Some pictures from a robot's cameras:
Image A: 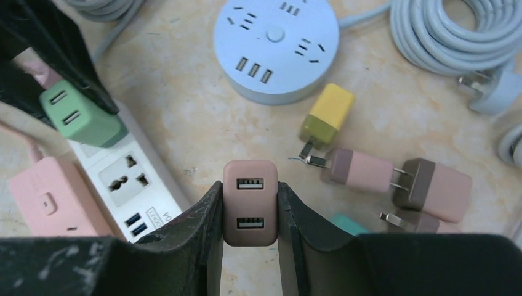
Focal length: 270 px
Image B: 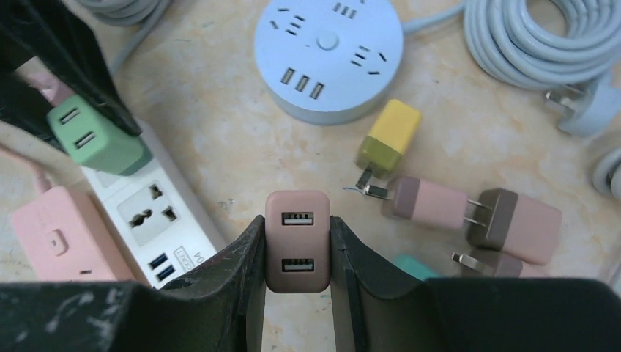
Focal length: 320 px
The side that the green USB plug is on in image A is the left.
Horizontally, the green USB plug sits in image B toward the left.
